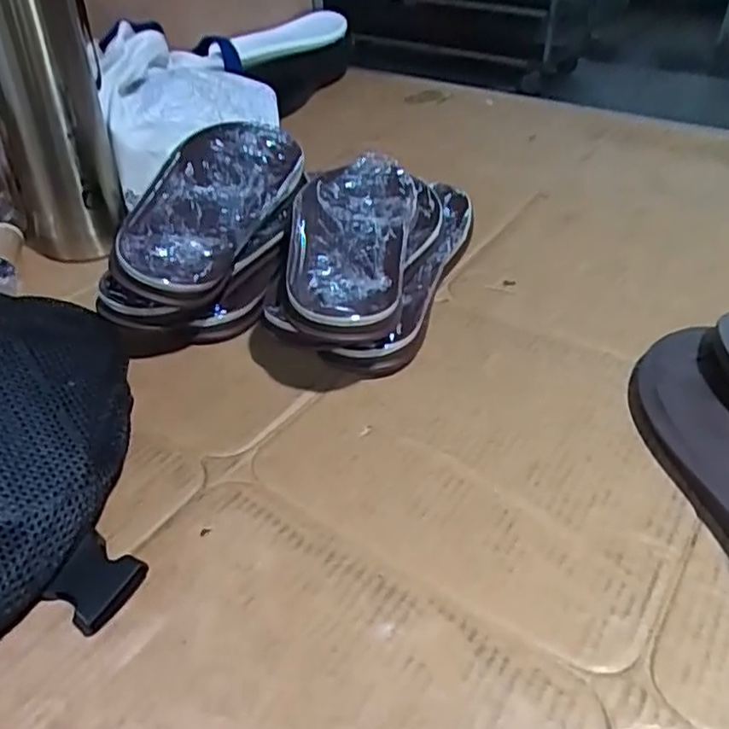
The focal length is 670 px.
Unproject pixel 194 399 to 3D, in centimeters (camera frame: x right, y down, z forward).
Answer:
(-11.6, 2.4, 45.4)

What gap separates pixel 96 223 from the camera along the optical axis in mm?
584

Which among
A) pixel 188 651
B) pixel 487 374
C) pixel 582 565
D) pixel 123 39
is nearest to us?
pixel 188 651

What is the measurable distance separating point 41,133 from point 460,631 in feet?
1.639

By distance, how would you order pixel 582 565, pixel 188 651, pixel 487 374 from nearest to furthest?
pixel 188 651 → pixel 582 565 → pixel 487 374

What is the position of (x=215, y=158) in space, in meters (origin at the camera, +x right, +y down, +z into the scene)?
(-0.131, -0.182, 0.590)

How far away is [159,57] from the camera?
0.732 meters

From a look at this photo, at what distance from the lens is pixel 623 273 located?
0.581 metres

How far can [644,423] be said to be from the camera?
43.1cm

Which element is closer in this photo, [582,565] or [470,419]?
[582,565]

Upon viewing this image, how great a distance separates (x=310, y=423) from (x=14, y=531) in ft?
0.602

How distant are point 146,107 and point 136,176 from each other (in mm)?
93

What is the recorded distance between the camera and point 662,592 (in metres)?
0.334

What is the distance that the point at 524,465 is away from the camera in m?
0.402

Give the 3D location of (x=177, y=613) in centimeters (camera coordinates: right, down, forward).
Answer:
(-9.1, 12.2, 32.8)

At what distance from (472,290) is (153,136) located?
0.322 meters

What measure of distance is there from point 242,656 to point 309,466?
0.405ft

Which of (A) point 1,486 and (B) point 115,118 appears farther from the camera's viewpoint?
(B) point 115,118

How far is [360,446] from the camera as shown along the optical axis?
16.59 inches

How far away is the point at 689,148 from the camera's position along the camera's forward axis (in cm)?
76.8

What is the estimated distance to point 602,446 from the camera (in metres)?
0.415

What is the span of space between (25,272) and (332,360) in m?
0.343

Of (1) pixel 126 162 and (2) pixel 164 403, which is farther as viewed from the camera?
(1) pixel 126 162
